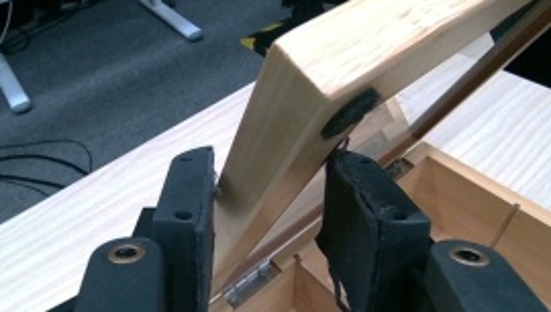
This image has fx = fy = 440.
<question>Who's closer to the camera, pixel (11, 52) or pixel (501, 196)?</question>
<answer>In this photo, of pixel (11, 52) and pixel (501, 196), the one closer to the camera is pixel (501, 196).</answer>
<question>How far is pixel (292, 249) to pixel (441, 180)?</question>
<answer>Pixel (441, 180) lies at a distance from pixel (292, 249) of about 13.7 centimeters.</answer>
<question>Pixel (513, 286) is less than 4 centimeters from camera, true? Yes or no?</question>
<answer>no</answer>
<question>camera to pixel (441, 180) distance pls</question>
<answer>The distance from the camera to pixel (441, 180) is 34.8 centimeters.</answer>
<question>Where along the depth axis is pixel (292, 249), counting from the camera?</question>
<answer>Pixel (292, 249) sits 28.5 centimeters from the camera.</answer>
